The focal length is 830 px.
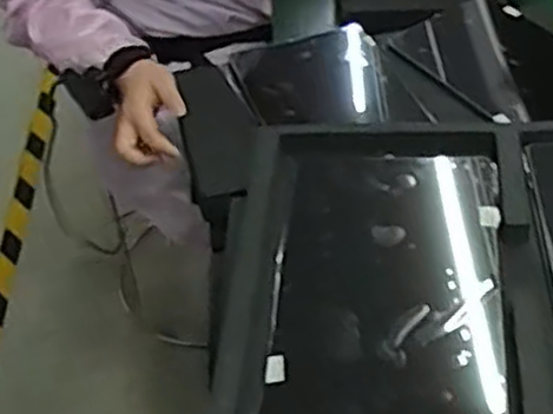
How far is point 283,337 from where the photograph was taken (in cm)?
60.7

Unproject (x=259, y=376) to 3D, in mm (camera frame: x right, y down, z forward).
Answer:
(-11, 118, 586)

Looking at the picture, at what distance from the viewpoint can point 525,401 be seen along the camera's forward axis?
536 millimetres

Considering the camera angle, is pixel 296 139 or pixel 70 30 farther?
pixel 70 30

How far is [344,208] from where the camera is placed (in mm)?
682

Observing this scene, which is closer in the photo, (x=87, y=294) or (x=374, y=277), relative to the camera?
(x=374, y=277)

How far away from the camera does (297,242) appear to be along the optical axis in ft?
2.178

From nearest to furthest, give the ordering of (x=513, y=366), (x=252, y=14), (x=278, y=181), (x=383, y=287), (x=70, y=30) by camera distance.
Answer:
(x=513, y=366) → (x=383, y=287) → (x=278, y=181) → (x=70, y=30) → (x=252, y=14)

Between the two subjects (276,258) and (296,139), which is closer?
(276,258)

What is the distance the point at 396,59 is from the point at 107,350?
1.044 m

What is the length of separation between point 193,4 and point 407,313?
0.693 metres

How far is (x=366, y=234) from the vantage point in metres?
0.660

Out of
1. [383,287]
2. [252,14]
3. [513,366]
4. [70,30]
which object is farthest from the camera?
[252,14]

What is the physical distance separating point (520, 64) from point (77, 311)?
106.7 centimetres

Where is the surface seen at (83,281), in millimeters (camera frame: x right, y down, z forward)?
(-410, 159, 1855)

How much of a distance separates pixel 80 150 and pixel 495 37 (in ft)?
3.031

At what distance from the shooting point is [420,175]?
0.700 metres

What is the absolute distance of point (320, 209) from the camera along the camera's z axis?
0.682m

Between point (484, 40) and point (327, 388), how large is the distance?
1.129 meters

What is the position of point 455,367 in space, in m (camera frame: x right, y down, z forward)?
(0.124, 0.112, 0.568)

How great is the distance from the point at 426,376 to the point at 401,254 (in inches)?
4.28

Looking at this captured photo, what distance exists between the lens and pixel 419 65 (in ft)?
3.289

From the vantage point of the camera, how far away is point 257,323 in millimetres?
613
